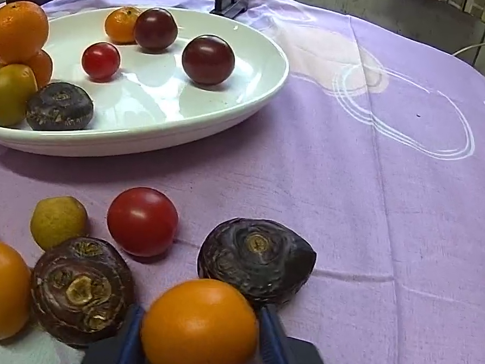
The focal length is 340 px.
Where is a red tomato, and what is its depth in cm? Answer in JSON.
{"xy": [142, 217], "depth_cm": 13.5}
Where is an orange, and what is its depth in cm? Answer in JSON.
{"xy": [200, 333], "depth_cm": 9.5}
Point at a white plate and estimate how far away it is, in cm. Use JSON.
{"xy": [151, 107], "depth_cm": 21.4}
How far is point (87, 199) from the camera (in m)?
0.165
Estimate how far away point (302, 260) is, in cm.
12.7
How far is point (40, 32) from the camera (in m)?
0.169
